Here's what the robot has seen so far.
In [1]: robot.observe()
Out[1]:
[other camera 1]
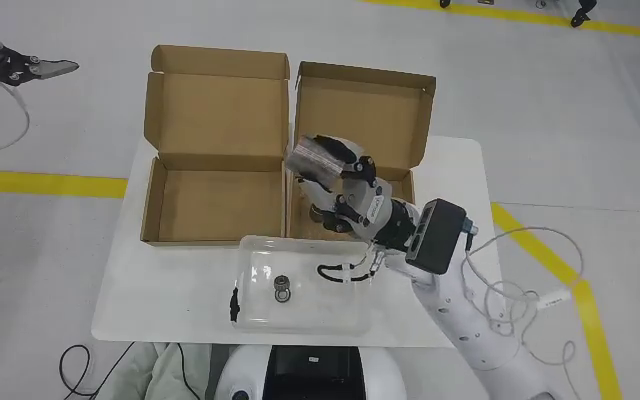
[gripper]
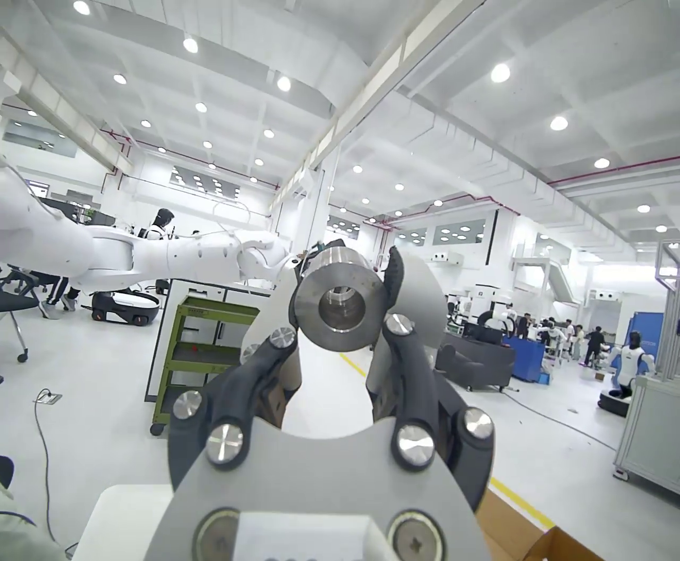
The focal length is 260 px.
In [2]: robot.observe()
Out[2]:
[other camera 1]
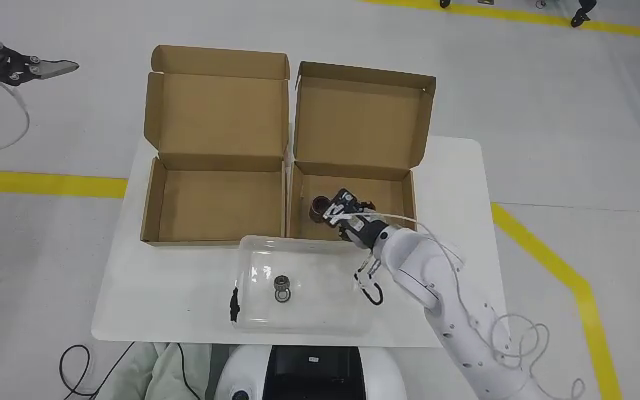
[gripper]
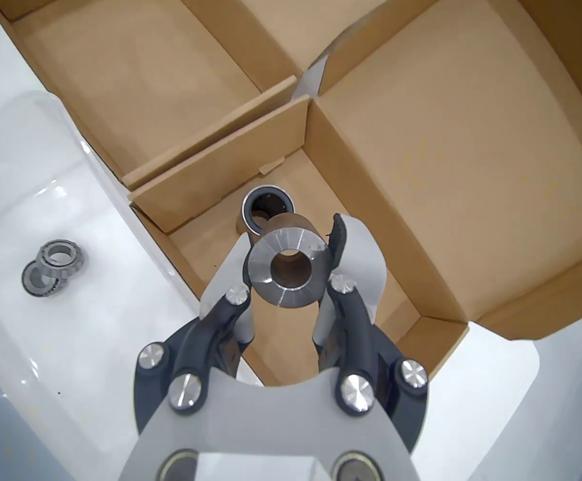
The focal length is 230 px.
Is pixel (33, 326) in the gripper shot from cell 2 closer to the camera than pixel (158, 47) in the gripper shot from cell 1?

yes

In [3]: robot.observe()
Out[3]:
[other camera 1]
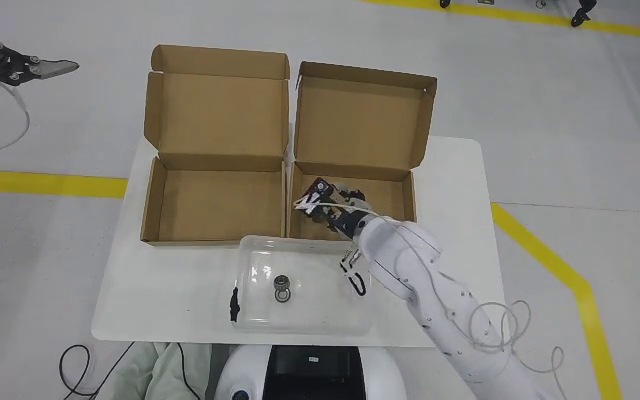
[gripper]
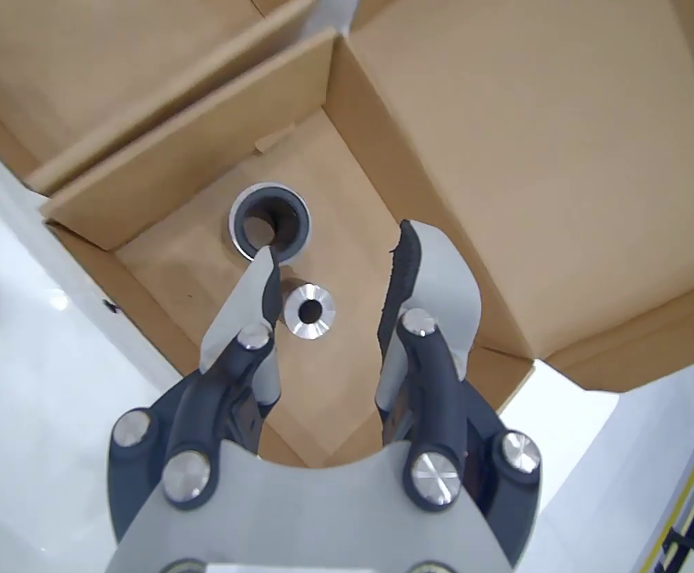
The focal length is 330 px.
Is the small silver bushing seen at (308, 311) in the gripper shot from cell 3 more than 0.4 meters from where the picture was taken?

no

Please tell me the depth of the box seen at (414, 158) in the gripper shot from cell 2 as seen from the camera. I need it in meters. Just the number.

0.23

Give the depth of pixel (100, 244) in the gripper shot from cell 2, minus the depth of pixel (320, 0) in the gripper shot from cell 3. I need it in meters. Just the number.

0.04

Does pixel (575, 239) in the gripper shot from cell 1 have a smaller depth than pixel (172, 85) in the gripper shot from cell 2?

no

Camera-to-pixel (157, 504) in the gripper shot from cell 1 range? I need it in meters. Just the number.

0.45

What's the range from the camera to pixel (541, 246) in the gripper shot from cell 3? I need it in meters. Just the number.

0.25

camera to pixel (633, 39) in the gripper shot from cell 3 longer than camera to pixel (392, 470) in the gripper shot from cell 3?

yes

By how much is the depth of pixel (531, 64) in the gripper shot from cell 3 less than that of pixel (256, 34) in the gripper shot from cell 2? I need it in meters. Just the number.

0.04

